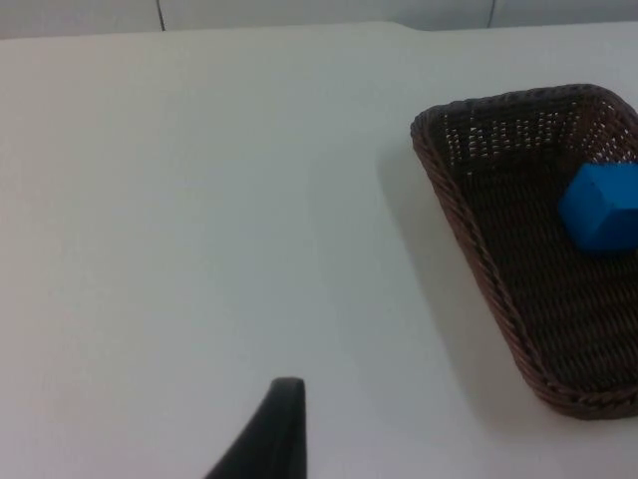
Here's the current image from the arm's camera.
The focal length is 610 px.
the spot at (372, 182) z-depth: 0.567 m
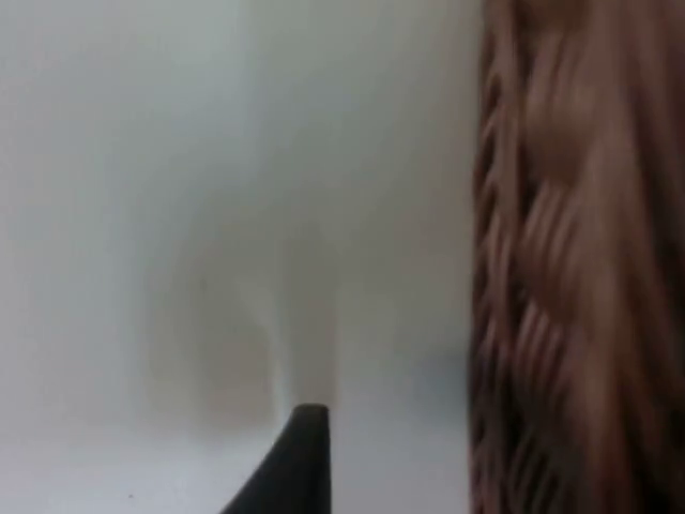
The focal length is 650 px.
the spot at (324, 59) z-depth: 0.120 m
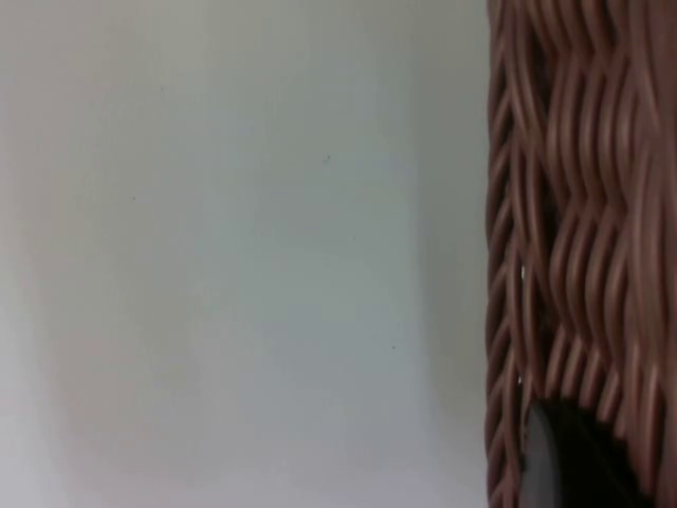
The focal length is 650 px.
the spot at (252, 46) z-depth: 0.259 m
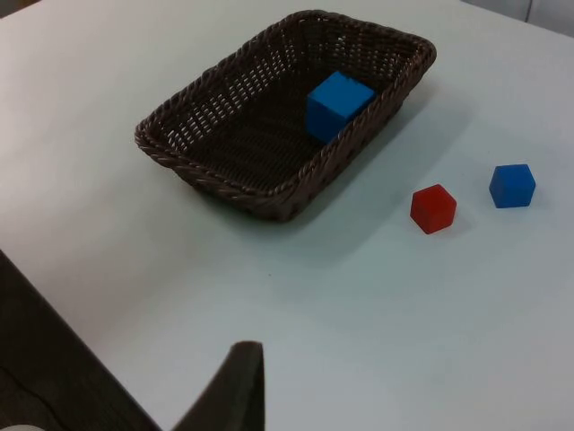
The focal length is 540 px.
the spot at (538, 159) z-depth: 0.557 m
